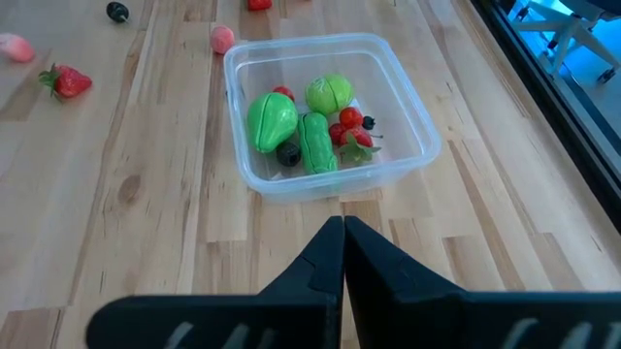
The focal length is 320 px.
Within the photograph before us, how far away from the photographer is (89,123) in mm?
329

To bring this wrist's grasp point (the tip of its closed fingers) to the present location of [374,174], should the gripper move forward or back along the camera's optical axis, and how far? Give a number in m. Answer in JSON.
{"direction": "forward", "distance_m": 0.150}

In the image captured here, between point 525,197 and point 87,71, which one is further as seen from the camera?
point 87,71

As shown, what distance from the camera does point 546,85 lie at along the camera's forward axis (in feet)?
1.33

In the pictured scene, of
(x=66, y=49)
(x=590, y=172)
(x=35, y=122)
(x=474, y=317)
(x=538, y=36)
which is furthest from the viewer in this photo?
(x=538, y=36)

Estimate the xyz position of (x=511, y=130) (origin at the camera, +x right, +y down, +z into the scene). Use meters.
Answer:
(0.237, -0.056, 0.379)

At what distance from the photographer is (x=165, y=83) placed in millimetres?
367

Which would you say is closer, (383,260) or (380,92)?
(383,260)

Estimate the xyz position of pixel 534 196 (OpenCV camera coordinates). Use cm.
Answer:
(23.2, 2.1, 33.2)

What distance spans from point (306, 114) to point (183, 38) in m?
0.22

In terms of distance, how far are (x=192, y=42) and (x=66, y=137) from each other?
18.8 centimetres

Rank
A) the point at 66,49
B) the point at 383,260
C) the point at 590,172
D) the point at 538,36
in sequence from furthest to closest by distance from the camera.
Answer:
the point at 538,36 → the point at 66,49 → the point at 590,172 → the point at 383,260

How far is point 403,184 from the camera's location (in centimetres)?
32.6

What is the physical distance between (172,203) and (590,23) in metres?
2.75

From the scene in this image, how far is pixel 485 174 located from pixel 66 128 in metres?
0.45

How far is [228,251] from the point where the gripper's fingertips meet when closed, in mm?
192

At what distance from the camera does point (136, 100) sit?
35.1 centimetres

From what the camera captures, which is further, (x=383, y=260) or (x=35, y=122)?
(x=35, y=122)

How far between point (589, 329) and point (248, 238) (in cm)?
26.5

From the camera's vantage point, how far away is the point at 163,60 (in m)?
0.39

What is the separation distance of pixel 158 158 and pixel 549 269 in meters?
0.39

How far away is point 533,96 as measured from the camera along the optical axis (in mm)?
413

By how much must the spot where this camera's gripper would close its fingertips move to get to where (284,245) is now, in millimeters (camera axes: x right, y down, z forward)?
(-38, 44, 172)

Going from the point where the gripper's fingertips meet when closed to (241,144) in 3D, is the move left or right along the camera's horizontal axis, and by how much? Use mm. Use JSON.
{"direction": "left", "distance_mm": 70}

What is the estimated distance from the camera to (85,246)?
0.27 m

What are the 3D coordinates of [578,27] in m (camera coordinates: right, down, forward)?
(1.740, -0.986, 2.068)

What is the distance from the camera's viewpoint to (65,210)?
0.28 metres
